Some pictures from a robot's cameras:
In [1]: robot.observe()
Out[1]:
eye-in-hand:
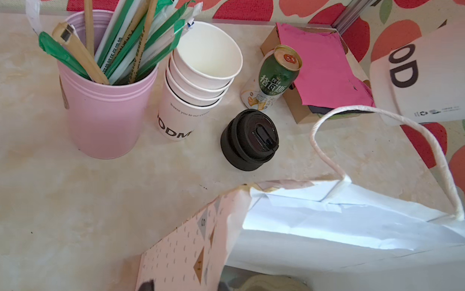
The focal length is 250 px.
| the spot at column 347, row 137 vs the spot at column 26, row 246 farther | The spot at column 347, row 137 |
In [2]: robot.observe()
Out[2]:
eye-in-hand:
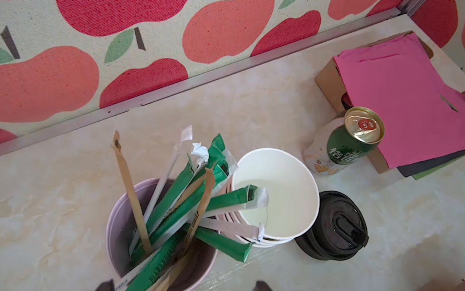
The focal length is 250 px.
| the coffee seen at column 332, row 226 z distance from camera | 38 cm |
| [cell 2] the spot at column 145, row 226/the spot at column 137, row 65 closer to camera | The spot at column 145, row 226 |
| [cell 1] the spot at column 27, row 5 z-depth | 16 cm |
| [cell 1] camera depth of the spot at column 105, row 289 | 28 cm |
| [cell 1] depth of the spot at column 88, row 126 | 28 cm |
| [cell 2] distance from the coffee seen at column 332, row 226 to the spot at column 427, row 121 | 26 cm |
